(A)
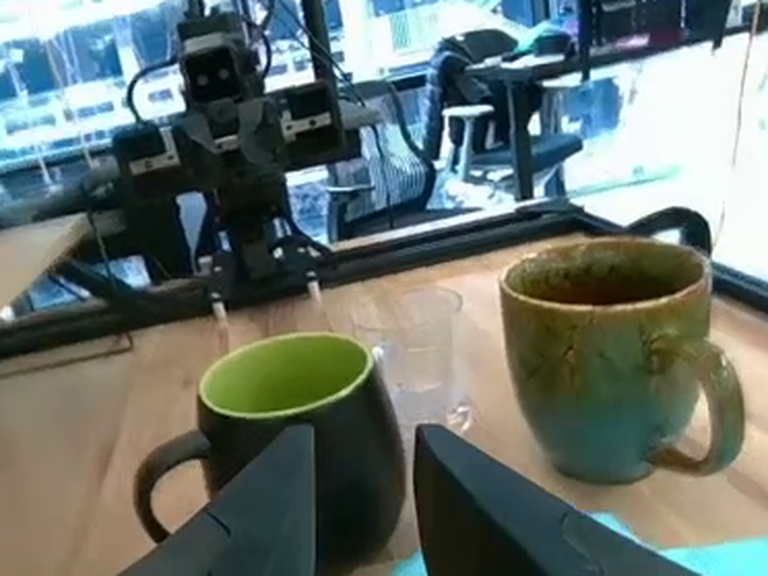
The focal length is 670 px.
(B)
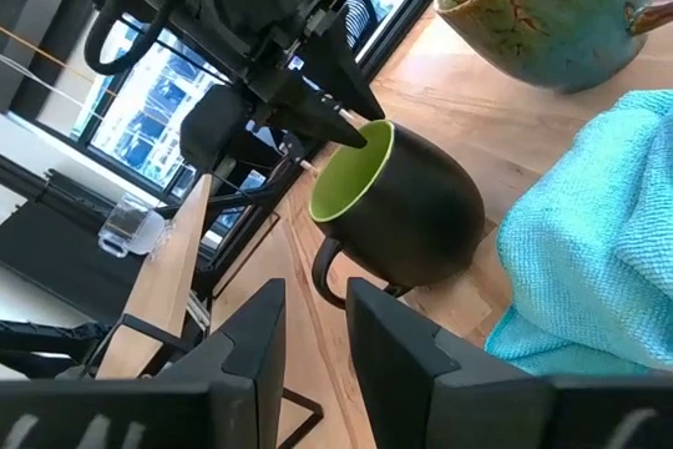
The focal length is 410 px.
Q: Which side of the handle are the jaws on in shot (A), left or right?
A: right
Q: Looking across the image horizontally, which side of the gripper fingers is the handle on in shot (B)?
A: right
